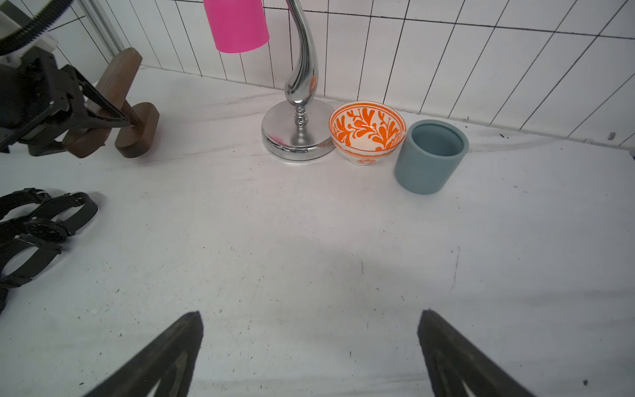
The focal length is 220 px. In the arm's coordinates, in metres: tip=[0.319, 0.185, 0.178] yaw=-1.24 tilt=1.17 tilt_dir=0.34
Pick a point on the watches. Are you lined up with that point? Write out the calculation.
Watches: at (46, 231)
Where the gripper would land, going straight down: (311, 368)
Offset right in the image ≈ -0.337 m
Offset up in the image ≈ 0.126 m
Image right, in the arm's axes = (cos(yaw), sin(yaw)) = (cos(-1.24), sin(-1.24)) = (0.325, -0.946)
Image up, in the arm's axes = (-sin(yaw), cos(yaw)) = (0.946, 0.325)
Move = offset right × image right + offset up × image up = -0.337 × (0.325, -0.946) + 0.126 × (0.946, 0.325) = (0.010, 0.360) m
Goal = tip + move = (0.319, 0.185) + (0.010, 0.360) = (0.329, 0.545) m
Distance to move = √(0.010² + 0.360²) = 0.360 m
Lined up (within 0.02 m)? 0.360 ≥ 0.02, so no
